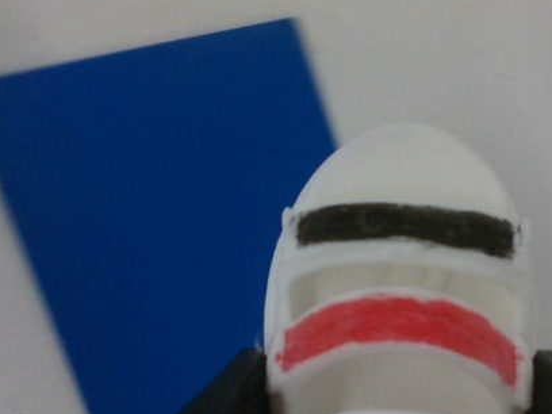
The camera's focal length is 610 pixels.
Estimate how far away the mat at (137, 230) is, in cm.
18.8
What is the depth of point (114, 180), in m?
0.187
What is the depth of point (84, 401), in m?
0.185
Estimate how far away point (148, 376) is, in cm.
19.0
